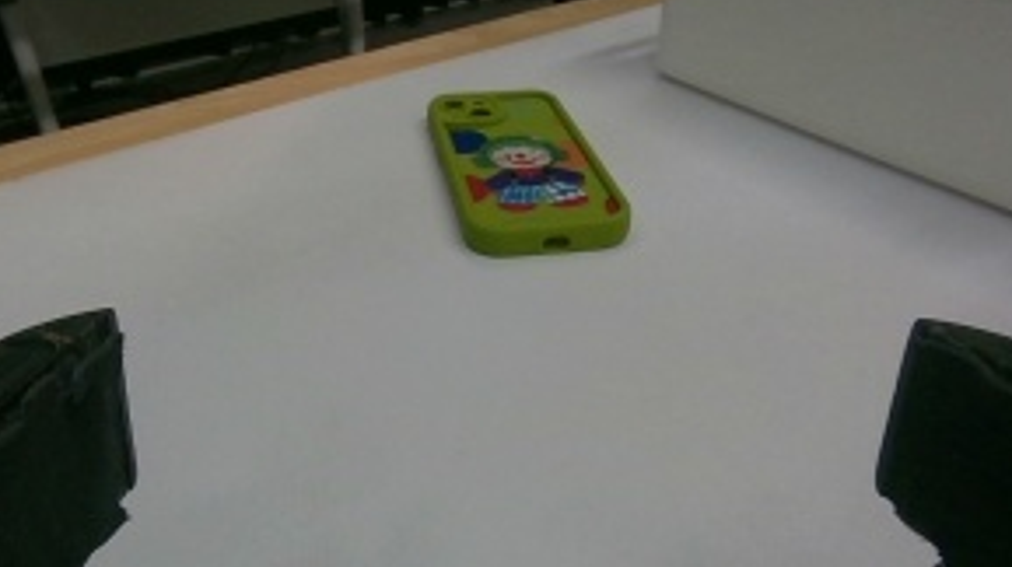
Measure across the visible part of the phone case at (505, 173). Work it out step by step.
Actual size ~ 7.7 cm
Edge pixels: (446, 173), (607, 173)
Apparent size = 607 - 446 = 161 px
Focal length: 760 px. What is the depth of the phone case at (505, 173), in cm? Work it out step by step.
Depth = focal length * actual size / apparent size = 760 * 7.7 / 161 = 36.3 cm
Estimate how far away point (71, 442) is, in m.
0.079
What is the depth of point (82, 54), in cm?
161.4
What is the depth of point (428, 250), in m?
0.336
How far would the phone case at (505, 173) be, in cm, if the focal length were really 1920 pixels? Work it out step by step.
Depth = focal length * actual size / apparent size = 1920 * 7.7 / 161 = 91.8 cm
